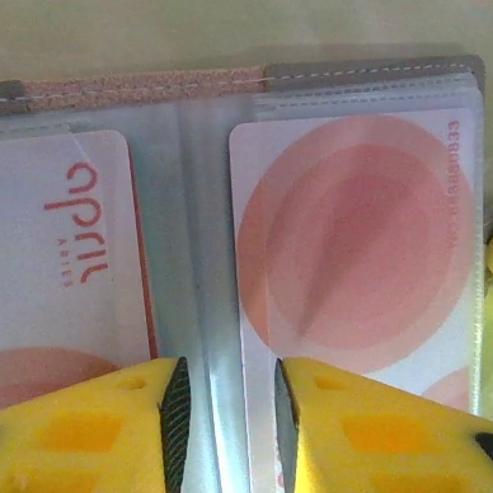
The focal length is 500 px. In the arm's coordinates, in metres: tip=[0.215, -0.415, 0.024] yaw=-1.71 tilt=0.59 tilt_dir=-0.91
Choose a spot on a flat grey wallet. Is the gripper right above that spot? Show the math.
Flat grey wallet: pixel (367, 73)
Spot straight below the gripper: (226, 347)
Error right in the picture ≈ 0.034 m
Error up in the picture ≈ 0.055 m
Picture right, in the arm's axes = (cos(yaw), sin(yaw)) = (cos(-1.71), sin(-1.71)) = (-0.139, -0.990)
Picture up, in the arm's axes = (-sin(yaw), cos(yaw)) = (0.990, -0.139)
Move = error right × picture right + error up × picture up = 0.034 × (-0.139, -0.990) + 0.055 × (0.990, -0.139) = (0.050, -0.041) m
Target = tip + move = (0.215, -0.415) + (0.050, -0.041) = (0.265, -0.456) m
Distance to move = √(0.050² + (-0.041)²) = 0.065 m
Lined up (within 0.02 m)? 0.065 ≥ 0.02, so no
